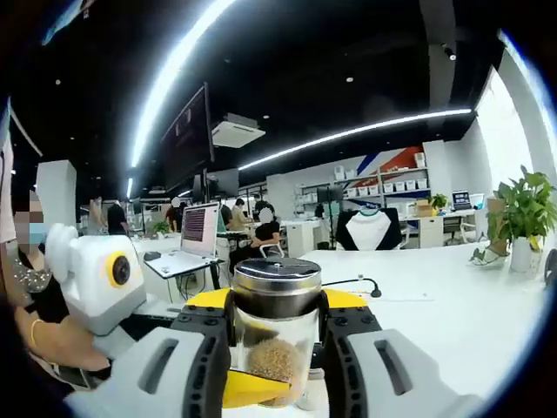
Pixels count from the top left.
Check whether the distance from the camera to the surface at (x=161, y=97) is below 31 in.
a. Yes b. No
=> b. No
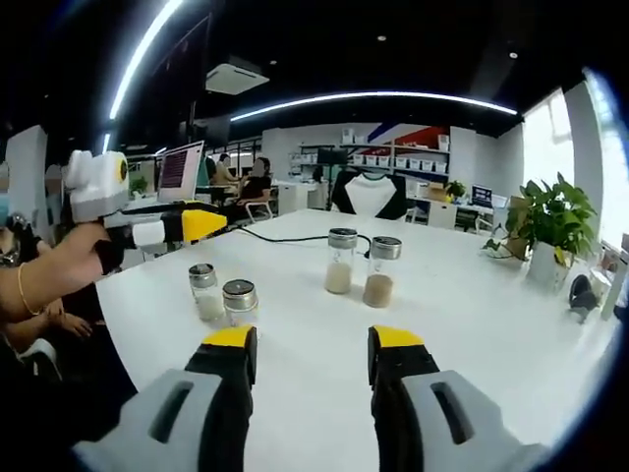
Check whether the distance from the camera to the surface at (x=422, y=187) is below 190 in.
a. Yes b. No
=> a. Yes
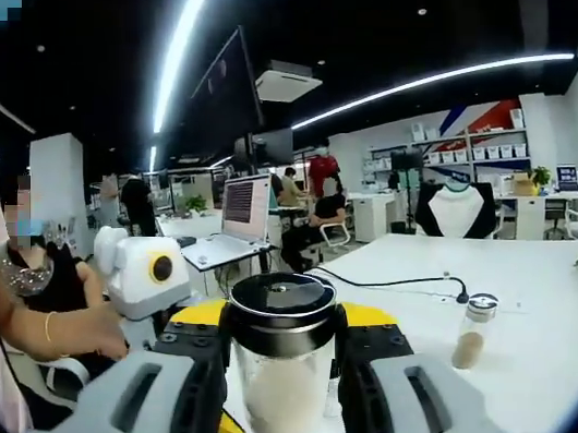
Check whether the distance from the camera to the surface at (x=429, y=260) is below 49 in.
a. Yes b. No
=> a. Yes
